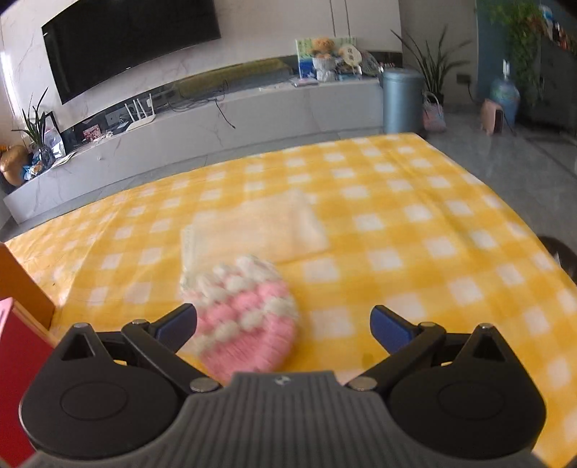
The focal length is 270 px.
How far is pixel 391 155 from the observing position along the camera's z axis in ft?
1.238

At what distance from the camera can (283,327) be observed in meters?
0.168

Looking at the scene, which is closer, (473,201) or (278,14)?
(473,201)

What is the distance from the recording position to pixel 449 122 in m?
1.524

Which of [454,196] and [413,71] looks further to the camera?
[413,71]

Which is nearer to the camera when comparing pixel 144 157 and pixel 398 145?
pixel 398 145

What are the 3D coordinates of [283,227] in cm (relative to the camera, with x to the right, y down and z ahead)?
(-0.1, -1.6, 27.4)

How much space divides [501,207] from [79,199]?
2108 millimetres

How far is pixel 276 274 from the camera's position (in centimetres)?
20.3

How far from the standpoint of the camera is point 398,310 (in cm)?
19.6

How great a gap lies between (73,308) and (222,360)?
0.212 m

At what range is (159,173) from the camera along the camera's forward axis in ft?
4.738

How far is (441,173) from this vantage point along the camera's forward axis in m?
0.324

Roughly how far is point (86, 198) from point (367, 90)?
191.7cm

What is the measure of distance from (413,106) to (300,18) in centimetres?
85.8

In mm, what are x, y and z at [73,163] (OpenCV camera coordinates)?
(-1428, -536, 1355)

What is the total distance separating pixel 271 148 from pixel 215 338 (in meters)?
1.389

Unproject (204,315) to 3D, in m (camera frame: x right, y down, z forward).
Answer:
(-0.056, 0.050, 0.178)

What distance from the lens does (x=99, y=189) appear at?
4.950ft

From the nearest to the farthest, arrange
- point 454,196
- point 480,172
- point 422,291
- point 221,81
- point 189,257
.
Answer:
point 422,291
point 189,257
point 454,196
point 480,172
point 221,81

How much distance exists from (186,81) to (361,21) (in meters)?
1.176

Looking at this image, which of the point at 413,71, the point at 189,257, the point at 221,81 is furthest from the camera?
the point at 221,81

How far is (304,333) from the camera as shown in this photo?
195 millimetres
